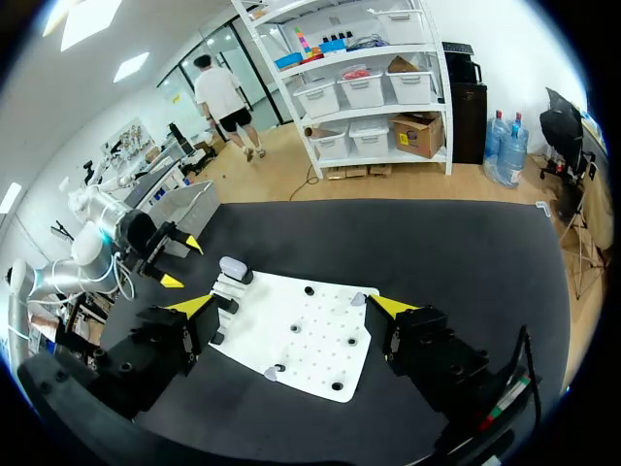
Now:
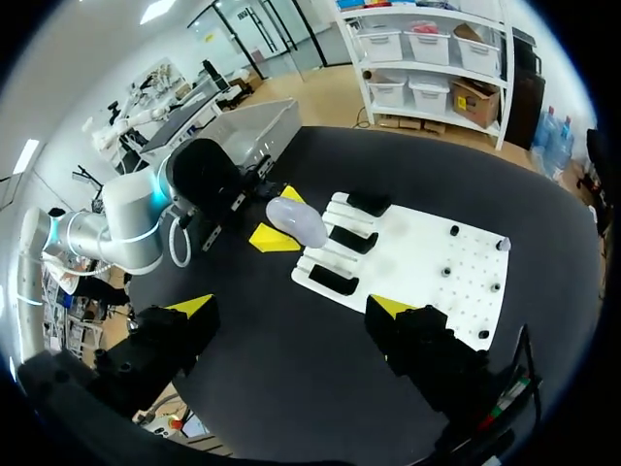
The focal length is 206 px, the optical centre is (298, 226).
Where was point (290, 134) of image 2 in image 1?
[210, 211]
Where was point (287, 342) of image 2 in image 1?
[189, 378]
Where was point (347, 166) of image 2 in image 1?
[240, 240]
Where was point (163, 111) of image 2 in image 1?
[129, 179]
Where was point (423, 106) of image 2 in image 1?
[366, 151]
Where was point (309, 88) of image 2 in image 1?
[264, 149]
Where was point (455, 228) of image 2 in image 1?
[308, 289]
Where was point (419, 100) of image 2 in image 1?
[361, 147]
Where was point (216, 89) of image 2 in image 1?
[182, 153]
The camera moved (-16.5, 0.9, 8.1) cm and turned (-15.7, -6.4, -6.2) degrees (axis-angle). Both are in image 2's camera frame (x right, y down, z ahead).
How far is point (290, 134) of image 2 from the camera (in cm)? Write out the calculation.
Same point in image 1: (210, 211)
Lens distortion: too large to triangulate
Estimated depth ≈ 46.7 cm
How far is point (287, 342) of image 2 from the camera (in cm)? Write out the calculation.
Same point in image 1: (189, 378)
Lens distortion: too large to triangulate
Estimated depth ≈ 24.4 cm
